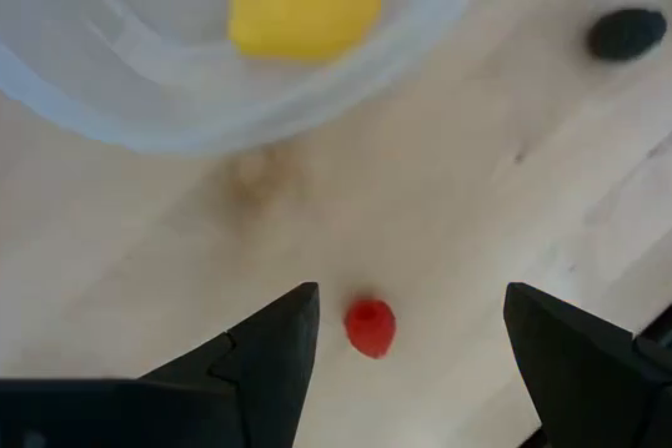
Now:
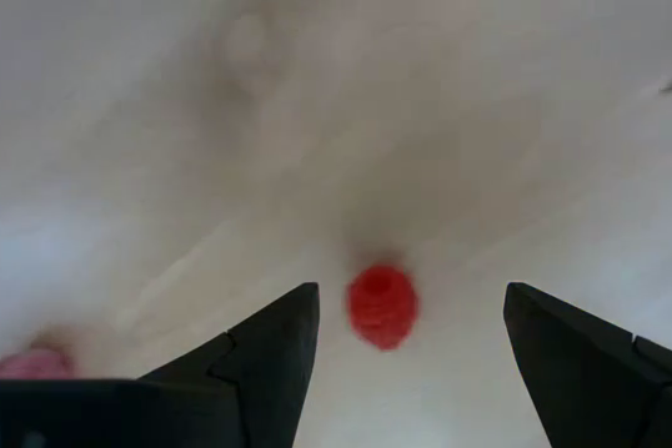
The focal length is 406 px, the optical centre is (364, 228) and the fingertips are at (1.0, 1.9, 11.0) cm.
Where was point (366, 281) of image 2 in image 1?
[357, 312]
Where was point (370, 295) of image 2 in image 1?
[361, 321]
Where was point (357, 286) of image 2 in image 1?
[351, 316]
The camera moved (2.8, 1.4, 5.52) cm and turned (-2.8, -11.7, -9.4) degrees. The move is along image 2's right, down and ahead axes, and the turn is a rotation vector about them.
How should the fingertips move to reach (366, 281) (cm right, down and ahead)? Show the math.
Same point in image 1: (357, 312)
Lens distortion: small
Corrected for the turn = (357, 312) rotated by (2.8, 11.7, 9.4) degrees = (428, 297)
Parallax in x = 428 − 366 = 62 px
Pixels from centre = 428 − 364 = 64 px
Depth = (focal length × move right − pixels from centre × move ahead) ÷ parallax = (406 × 2.8 − 64 × 5.52) ÷ 62 = (1136.8 − 353.28) ÷ 62 = 783.52 ÷ 62 = 12.6 cm
Right of the camera = (x − centre x) × depth ÷ focal length = (366 − 364) × 12.6 ÷ 406 = 0.1 cm
Down from the camera = (y − centre y) × depth ÷ focal length = (281 − 228) × 12.6 ÷ 406 = 1.6 cm
Offset = (right, down, depth) − fingertips = (0.1, 1.6, 12.6) − (1.0, 1.9, 11.0) = (-0.9, -0.3, 1.6) cm
Would the fingertips close on that exact spot? no
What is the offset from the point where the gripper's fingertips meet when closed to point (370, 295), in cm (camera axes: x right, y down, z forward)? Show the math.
Same point in image 1: (361, 321)
Lens distortion: small
Corrected for the turn = (361, 321) rotated by (2.8, 11.7, 9.4) degrees = (430, 307)
Parallax in x = 430 − 370 = 60 px
Pixels from centre = 430 − 364 = 66 px
Depth = (focal length × move right − pixels from centre × move ahead) ÷ parallax = (406 × 2.8 − 66 × 5.52) ÷ 60 = (1136.8 − 364.32) ÷ 60 = 772.48 ÷ 60 = 12.9 cm
Right of the camera = (x − centre x) × depth ÷ focal length = (370 − 364) × 12.9 ÷ 406 = 0.2 cm
Down from the camera = (y − centre y) × depth ÷ focal length = (295 − 228) × 12.9 ÷ 406 = 2.1 cm
Offset = (right, down, depth) − fingertips = (0.2, 2.1, 12.9) − (1.0, 1.9, 11.0) = (-0.8, 0.2, 1.9) cm
Would the fingertips close on that exact spot? no
